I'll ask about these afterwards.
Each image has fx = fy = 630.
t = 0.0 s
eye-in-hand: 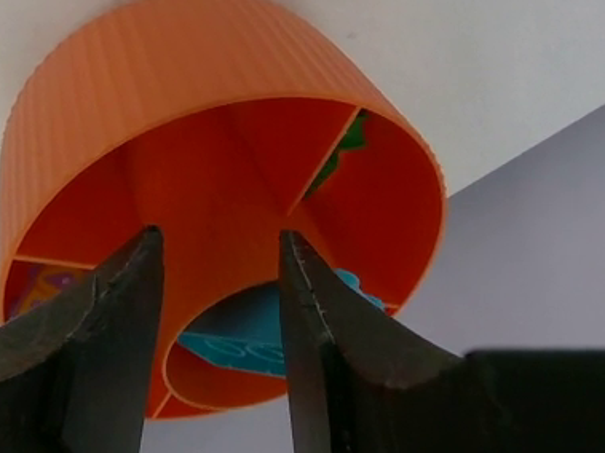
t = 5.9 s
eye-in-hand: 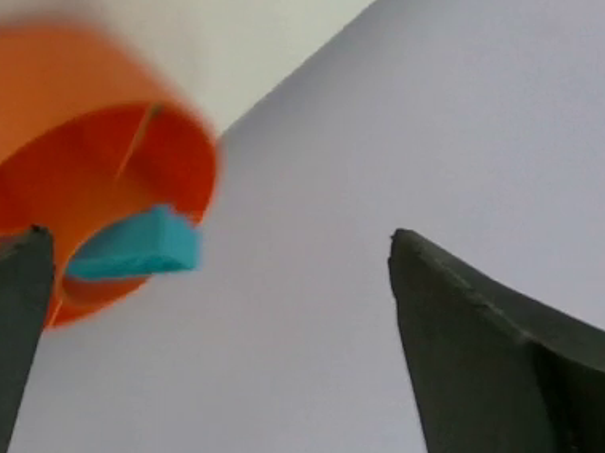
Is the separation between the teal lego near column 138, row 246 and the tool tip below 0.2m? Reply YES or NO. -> YES.
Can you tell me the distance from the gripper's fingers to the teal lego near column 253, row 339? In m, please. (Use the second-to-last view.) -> The gap is 0.037m.
